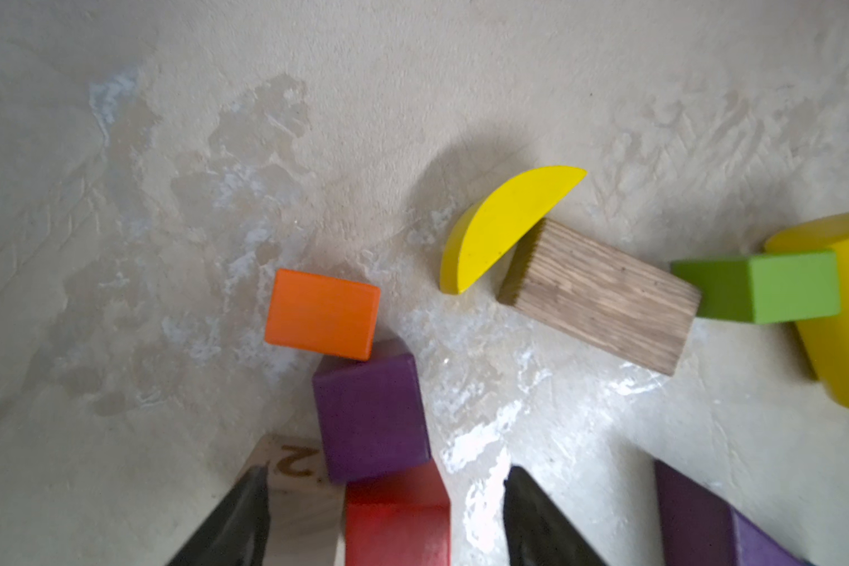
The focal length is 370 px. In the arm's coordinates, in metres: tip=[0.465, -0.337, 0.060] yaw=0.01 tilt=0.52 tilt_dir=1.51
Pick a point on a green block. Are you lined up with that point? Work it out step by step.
Green block: at (762, 288)
Going straight down, the gripper lands at: (387, 475)
Gap right in the picture ≈ 0.110 m
Gap up in the picture ≈ 0.046 m
Picture right, in the arm's axes = (cos(yaw), sin(yaw)) = (cos(0.01), sin(0.01)) = (1.000, 0.010)
Picture up, in the arm's axes = (-sin(yaw), cos(yaw)) = (-0.010, 1.000)
Move = gap right × picture right + gap up × picture up = 0.110 × (1.000, 0.010) + 0.046 × (-0.010, 1.000) = (0.110, 0.047) m
Target = tip + move = (0.465, -0.337) + (0.110, 0.047) = (0.575, -0.290) m
Length of the move = √(0.110² + 0.047²) = 0.120 m
Lined up (within 0.02 m)? 0.120 ≥ 0.02, so no
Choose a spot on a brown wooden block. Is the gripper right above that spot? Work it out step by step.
Brown wooden block: at (601, 297)
Going straight down, the gripper lands at: (387, 475)
Gap right in the picture ≈ 0.067 m
Gap up in the picture ≈ 0.043 m
Picture right, in the arm's axes = (cos(yaw), sin(yaw)) = (cos(0.01), sin(0.01)) = (1.000, 0.010)
Picture up, in the arm's axes = (-sin(yaw), cos(yaw)) = (-0.010, 1.000)
Move = gap right × picture right + gap up × picture up = 0.067 × (1.000, 0.010) + 0.043 × (-0.010, 1.000) = (0.067, 0.044) m
Target = tip + move = (0.465, -0.337) + (0.067, 0.044) = (0.532, -0.293) m
Length of the move = √(0.067² + 0.044²) = 0.080 m
Lined up (within 0.02 m)? 0.080 ≥ 0.02, so no
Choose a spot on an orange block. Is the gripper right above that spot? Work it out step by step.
Orange block: at (322, 314)
Going straight down, the gripper lands at: (387, 475)
Gap right in the picture ≈ -0.018 m
Gap up in the picture ≈ 0.039 m
Picture right, in the arm's axes = (cos(yaw), sin(yaw)) = (cos(0.01), sin(0.01)) = (1.000, 0.010)
Picture up, in the arm's axes = (-sin(yaw), cos(yaw)) = (-0.010, 1.000)
Move = gap right × picture right + gap up × picture up = -0.018 × (1.000, 0.010) + 0.039 × (-0.010, 1.000) = (-0.018, 0.039) m
Target = tip + move = (0.465, -0.337) + (-0.018, 0.039) = (0.447, -0.298) m
Length of the move = √((-0.018)² + 0.039²) = 0.043 m
Lined up (within 0.02 m)? 0.043 ≥ 0.02, so no
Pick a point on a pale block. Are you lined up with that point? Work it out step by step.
Pale block: at (295, 502)
Going straight down, the gripper lands at: (387, 475)
Gap right in the picture ≈ -0.024 m
Gap up in the picture ≈ -0.006 m
Picture right, in the arm's axes = (cos(yaw), sin(yaw)) = (cos(0.01), sin(0.01)) = (1.000, 0.010)
Picture up, in the arm's axes = (-sin(yaw), cos(yaw)) = (-0.010, 1.000)
Move = gap right × picture right + gap up × picture up = -0.024 × (1.000, 0.010) + (-0.006) × (-0.010, 1.000) = (-0.024, -0.006) m
Target = tip + move = (0.465, -0.337) + (-0.024, -0.006) = (0.441, -0.343) m
Length of the move = √((-0.024)² + (-0.006)²) = 0.025 m
Lined up (within 0.02 m)? 0.025 ≥ 0.02, so no
